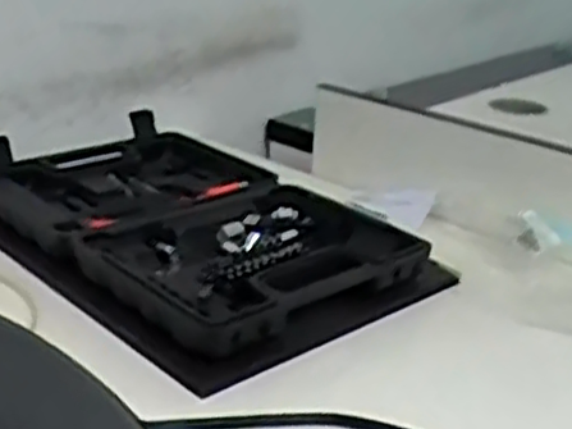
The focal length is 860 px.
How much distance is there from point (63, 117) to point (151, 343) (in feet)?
1.199

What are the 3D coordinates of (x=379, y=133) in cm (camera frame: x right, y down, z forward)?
(9.0, -7.8, 83.0)

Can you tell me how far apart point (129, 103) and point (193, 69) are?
0.123 meters

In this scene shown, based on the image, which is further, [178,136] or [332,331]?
[178,136]

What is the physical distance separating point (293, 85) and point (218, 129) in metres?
0.112

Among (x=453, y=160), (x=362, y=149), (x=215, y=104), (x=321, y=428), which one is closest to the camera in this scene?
(x=321, y=428)

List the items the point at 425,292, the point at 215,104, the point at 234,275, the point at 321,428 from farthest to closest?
the point at 215,104
the point at 425,292
the point at 234,275
the point at 321,428

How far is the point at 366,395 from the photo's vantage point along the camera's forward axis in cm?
70.3

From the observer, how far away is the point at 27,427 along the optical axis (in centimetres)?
27.7

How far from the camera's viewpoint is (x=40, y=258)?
649mm

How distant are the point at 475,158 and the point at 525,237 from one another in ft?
0.365

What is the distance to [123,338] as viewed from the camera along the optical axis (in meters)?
0.565

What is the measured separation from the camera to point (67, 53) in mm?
865

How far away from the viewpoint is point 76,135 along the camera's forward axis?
2.795ft

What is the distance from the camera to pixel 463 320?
0.642m

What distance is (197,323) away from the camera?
52.7cm

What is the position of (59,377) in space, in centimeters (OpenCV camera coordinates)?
(-7.7, 5.6, 30.0)

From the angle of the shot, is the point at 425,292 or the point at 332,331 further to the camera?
the point at 425,292

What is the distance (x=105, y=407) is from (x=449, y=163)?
52.9 cm

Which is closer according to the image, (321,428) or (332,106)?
(321,428)

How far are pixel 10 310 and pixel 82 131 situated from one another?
0.286 metres

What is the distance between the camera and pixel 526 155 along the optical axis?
725 mm

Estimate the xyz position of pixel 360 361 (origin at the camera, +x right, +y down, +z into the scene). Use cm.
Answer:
(6.0, 12.0, 69.9)
